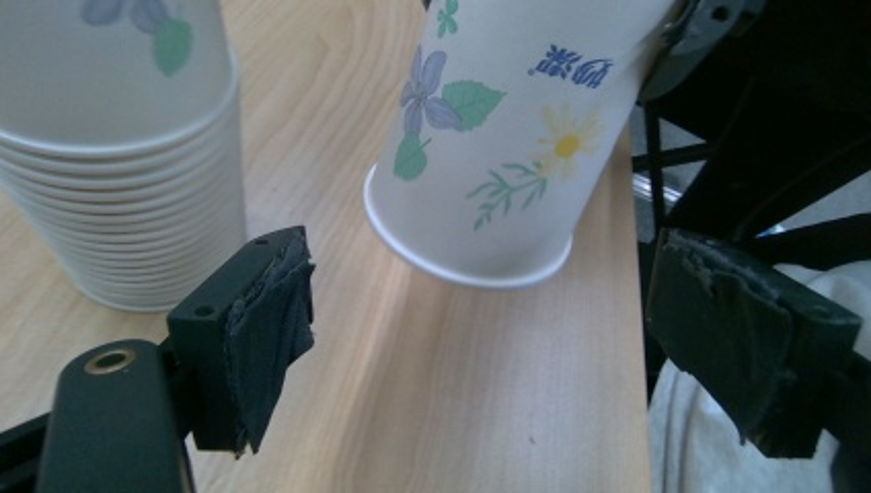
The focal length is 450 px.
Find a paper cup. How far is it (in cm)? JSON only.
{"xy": [526, 72], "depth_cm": 9.6}
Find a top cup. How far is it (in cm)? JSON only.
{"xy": [116, 79], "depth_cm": 10.2}
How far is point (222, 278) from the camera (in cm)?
7.5
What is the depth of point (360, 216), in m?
0.243
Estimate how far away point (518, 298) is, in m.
0.245
